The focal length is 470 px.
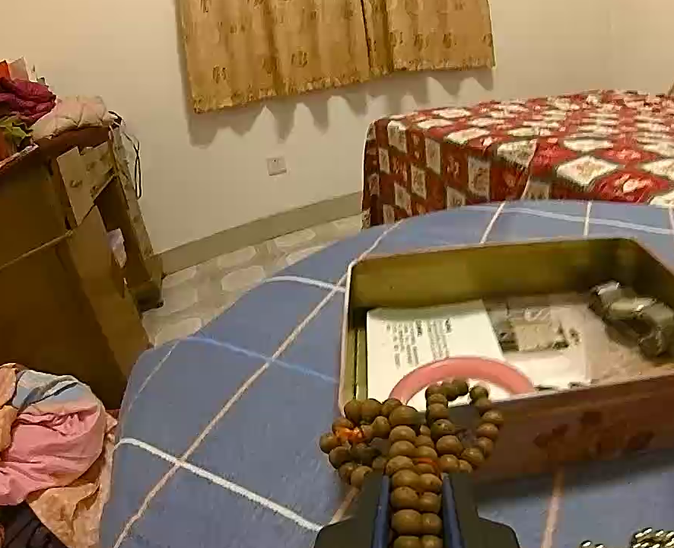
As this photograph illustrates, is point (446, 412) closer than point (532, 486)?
Yes

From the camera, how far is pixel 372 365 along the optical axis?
272mm

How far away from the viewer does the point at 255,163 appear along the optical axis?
223.1 centimetres

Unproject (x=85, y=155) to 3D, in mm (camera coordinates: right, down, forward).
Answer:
(-774, -391, 1262)

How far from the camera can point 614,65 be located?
247.4 cm

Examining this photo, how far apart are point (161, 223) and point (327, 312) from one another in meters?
2.06

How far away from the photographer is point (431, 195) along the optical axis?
3.789ft

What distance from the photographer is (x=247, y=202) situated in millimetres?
2298

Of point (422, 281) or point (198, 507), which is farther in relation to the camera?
point (422, 281)

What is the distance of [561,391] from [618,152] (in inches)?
26.78

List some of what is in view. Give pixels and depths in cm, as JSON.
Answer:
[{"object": "wooden beads", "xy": [416, 525], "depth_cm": 9.7}]

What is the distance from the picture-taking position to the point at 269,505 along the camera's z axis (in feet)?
0.64

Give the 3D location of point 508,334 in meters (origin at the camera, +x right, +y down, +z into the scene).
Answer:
(0.108, 0.037, 0.281)

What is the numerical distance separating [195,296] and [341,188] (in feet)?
3.09

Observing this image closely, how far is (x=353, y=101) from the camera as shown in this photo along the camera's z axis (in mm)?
2252

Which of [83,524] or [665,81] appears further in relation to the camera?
[665,81]

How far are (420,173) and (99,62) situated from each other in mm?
1620

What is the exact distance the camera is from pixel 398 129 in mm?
1241
